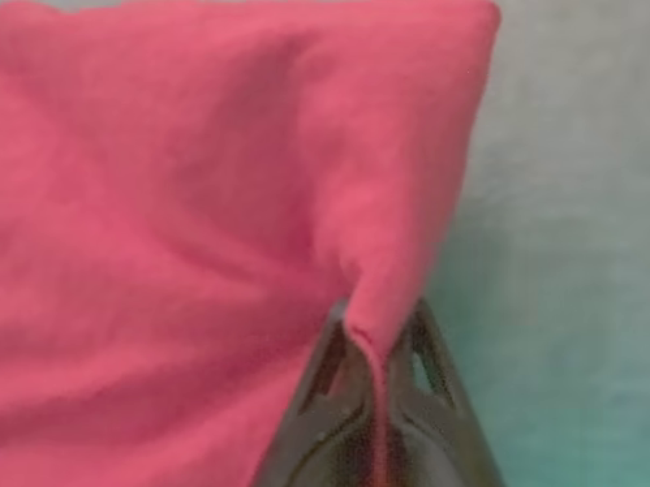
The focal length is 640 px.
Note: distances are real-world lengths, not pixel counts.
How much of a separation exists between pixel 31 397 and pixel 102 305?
0.021m

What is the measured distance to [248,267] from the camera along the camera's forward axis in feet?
0.371

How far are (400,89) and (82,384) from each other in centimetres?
7.5

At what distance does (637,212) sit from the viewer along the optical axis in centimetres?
12.6

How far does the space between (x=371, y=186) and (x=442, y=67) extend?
0.076 ft

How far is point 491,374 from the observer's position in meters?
0.118

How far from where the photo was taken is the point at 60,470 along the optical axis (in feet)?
0.365

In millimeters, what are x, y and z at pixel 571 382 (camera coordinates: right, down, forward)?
(45, 25, 113)

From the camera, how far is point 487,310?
124mm

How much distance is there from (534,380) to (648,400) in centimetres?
2.0

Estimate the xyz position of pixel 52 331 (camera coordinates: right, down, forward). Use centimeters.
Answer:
(-4.9, 1.6, 12.0)

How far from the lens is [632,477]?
0.103 m

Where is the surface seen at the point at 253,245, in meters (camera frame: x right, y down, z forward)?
(-0.012, 0.000, 0.114)

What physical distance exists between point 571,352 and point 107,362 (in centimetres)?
8.4

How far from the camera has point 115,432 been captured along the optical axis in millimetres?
113

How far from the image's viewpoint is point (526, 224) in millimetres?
131

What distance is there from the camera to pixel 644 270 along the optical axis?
0.393 feet
